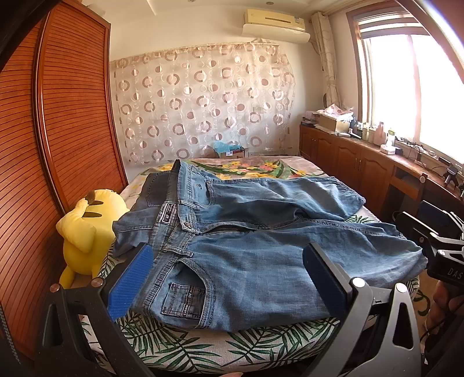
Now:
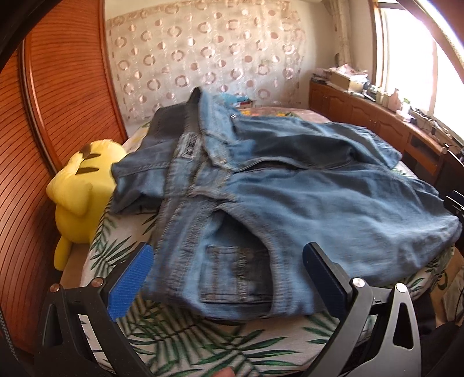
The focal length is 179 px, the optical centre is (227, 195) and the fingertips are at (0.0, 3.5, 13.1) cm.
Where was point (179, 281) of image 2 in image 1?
[150, 301]
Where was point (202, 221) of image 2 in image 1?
[168, 268]
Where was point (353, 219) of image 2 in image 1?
[283, 270]
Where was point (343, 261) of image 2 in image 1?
[259, 300]
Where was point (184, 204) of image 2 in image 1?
[159, 257]
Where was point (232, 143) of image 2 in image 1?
[201, 209]
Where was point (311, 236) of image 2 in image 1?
[239, 282]
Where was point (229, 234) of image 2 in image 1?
[185, 277]
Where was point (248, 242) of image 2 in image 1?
[197, 283]
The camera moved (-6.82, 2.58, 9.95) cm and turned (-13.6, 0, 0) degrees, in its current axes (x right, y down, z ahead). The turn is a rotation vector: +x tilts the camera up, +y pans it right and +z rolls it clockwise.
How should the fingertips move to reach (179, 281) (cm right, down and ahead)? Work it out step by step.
In image 1: (150, 301)
Lens distortion: too large to triangulate
Estimated depth ≈ 13.2 cm
Right of the camera ≈ -4.0 cm
Down from the camera ≈ 7.1 cm
From the fingertips = (right, down, depth) − fingertips = (-4.0, 7.1, 13.2) − (0.0, 3.5, 13.1) = (-4.0, 3.6, 0.1) cm
Between the fingers? no
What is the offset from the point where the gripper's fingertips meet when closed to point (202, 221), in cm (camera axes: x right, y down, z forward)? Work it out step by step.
In image 1: (168, 268)
Lens distortion: too large to triangulate
Estimated depth ≈ 17.7 cm
Right of the camera = (x − centre x) × depth / focal length = (202 − 227) × 17.7 / 179 = -2.5 cm
Down from the camera = (y − centre y) × depth / focal length = (221 − 195) × 17.7 / 179 = 2.6 cm
From the fingertips = (right, down, depth) − fingertips = (-2.5, 2.6, 17.7) − (0.0, 3.5, 13.1) = (-2.5, -0.9, 4.6) cm
Between the fingers? no
